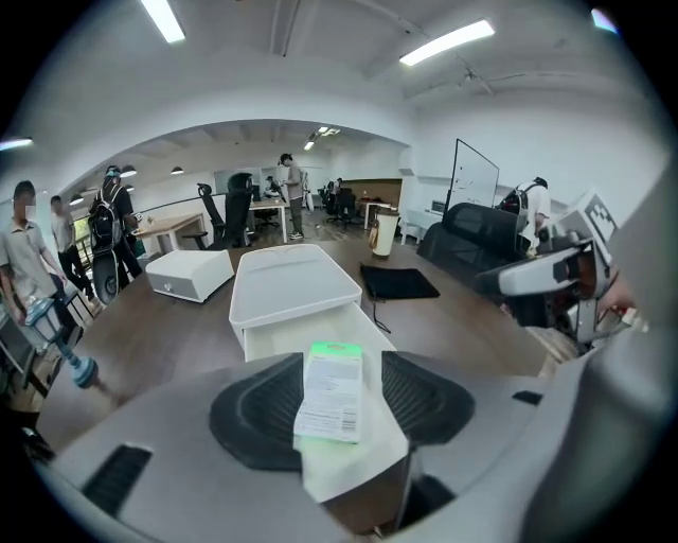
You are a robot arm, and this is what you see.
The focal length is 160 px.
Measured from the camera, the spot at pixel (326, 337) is 25 cm away.
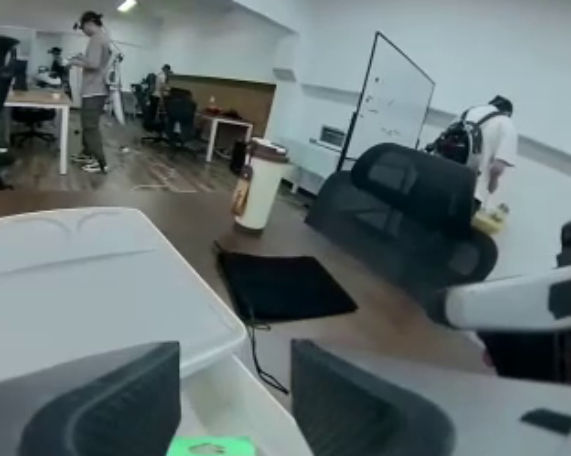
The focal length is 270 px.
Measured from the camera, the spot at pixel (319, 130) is 325 cm away.
